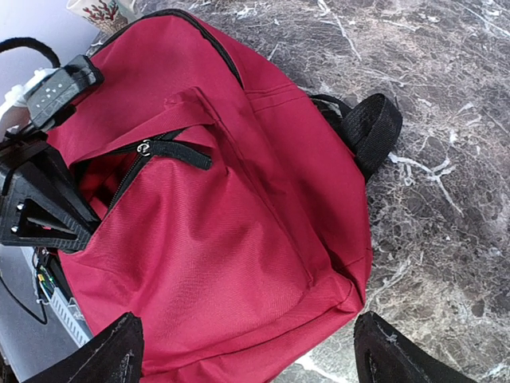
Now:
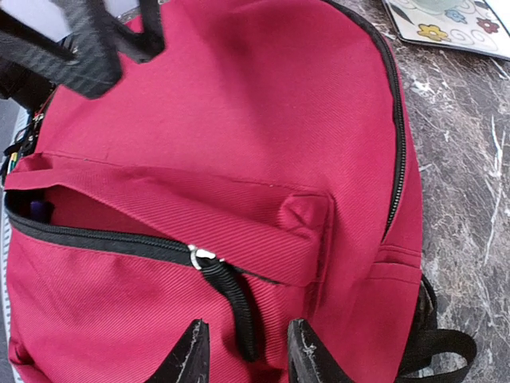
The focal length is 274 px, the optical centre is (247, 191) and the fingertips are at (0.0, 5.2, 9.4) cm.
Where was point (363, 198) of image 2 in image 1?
[212, 79]
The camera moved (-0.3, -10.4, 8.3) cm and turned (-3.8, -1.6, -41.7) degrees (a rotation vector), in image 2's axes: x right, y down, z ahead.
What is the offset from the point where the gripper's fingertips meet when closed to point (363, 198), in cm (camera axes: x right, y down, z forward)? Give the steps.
Same point in image 1: (212, 79)
Lens distortion: too large to triangulate
Depth by eye ≈ 12.1 cm
Right of the camera ≈ 5.5 cm
Down from the camera ≈ 0.3 cm
From the fingertips = (right, down, depth) − fingertips = (5.5, 0.3, 12.1) − (0.0, 5.2, 9.4) = (5.5, -4.9, 2.7) cm
Between the fingers? no
